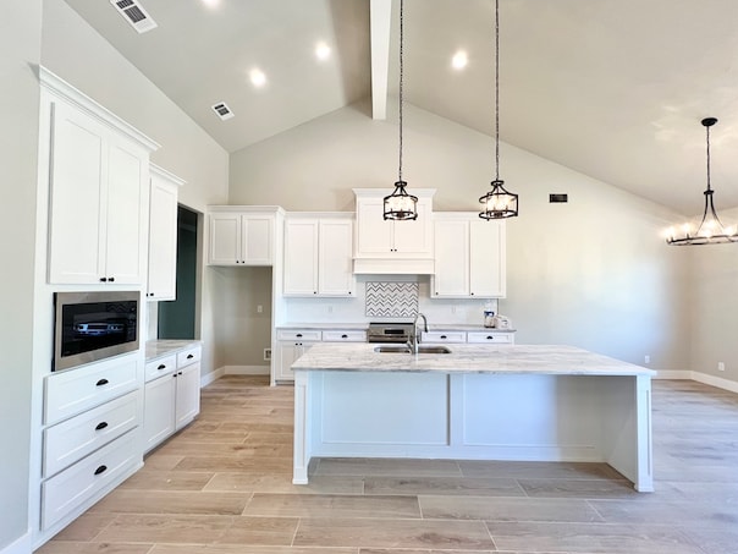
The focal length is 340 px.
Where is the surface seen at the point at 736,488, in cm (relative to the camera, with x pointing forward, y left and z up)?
(235, -256, -147)

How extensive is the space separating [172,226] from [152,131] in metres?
1.14

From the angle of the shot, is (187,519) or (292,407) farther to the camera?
(292,407)

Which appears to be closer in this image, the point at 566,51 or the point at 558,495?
the point at 558,495

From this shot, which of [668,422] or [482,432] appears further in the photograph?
[668,422]

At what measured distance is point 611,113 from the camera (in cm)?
394

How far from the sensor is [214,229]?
16.3ft

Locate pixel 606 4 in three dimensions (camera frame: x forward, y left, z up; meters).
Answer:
(2.85, -1.95, 2.24)

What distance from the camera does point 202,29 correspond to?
3.33 metres

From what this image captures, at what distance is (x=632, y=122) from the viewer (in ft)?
12.9

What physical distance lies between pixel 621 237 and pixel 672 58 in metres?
3.00

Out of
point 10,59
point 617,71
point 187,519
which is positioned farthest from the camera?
point 617,71

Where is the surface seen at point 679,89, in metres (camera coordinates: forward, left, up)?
(3.28, -2.96, 1.78)

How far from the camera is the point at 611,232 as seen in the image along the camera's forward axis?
17.7 feet

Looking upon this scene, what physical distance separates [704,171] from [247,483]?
5.97 metres

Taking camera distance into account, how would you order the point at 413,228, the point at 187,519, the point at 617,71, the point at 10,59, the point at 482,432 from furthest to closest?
the point at 413,228 → the point at 617,71 → the point at 482,432 → the point at 187,519 → the point at 10,59

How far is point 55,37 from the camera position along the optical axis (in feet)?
8.68

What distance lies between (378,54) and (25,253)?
12.2 feet

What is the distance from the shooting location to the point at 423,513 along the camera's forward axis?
209 centimetres

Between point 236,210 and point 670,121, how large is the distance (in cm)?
534

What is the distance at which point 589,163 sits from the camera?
5063mm

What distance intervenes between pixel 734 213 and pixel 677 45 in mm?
3147

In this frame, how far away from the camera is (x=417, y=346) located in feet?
9.53
